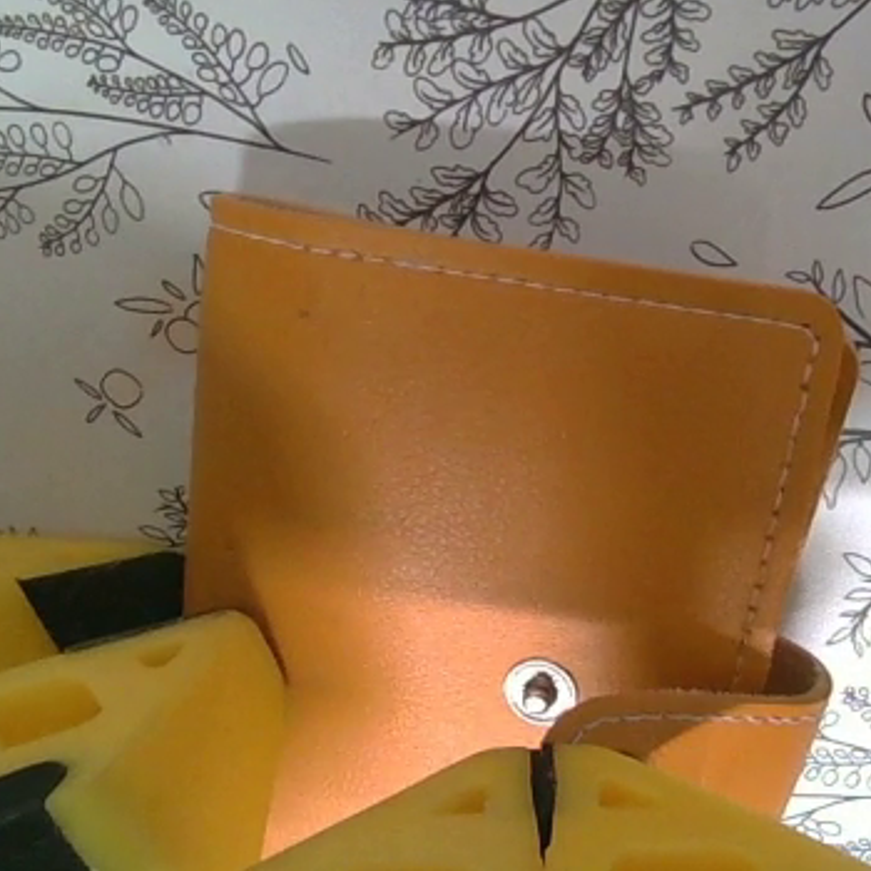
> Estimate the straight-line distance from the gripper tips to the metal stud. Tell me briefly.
Distance is 25 mm.
